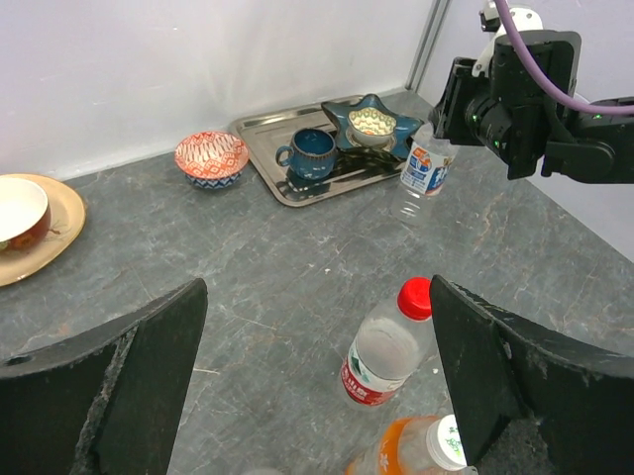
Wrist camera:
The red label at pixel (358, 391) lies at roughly 40.5 centimetres from the camera.
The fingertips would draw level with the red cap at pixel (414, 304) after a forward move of 7.0 centimetres.
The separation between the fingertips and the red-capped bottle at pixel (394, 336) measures 20.2 centimetres.
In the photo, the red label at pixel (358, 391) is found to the right of the gripper.
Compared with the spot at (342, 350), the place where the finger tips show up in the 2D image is higher.
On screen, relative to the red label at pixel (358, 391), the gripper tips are higher.
